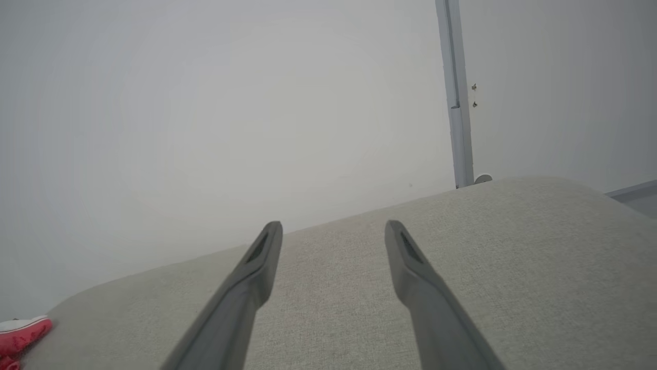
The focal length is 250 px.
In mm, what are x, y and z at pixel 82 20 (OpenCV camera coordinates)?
(-481, -323, 470)

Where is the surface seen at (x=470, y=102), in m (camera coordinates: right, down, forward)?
(0.327, -0.187, 0.573)

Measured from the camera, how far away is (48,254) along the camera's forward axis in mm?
680

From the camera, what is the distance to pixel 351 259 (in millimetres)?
340

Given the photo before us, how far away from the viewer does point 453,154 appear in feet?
1.885

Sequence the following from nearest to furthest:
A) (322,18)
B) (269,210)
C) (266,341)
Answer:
(266,341) < (322,18) < (269,210)

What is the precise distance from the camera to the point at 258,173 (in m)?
0.585

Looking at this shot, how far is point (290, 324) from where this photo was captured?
0.276 meters

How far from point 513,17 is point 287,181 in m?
0.596

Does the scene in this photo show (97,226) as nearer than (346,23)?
No

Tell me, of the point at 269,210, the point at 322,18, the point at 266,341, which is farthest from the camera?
the point at 269,210

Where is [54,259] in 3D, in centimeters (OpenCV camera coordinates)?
(-77.4, 21.3, 68.4)

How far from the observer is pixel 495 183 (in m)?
0.418

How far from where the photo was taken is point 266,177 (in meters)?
0.588

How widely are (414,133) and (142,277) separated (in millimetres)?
649

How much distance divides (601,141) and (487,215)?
55.9cm

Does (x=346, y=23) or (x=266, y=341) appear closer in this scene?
(x=266, y=341)

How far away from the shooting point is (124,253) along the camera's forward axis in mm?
671

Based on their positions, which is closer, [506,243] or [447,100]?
[506,243]

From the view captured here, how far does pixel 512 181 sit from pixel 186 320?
0.534m

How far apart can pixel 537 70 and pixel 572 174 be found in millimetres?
303

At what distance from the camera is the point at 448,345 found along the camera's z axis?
58 millimetres
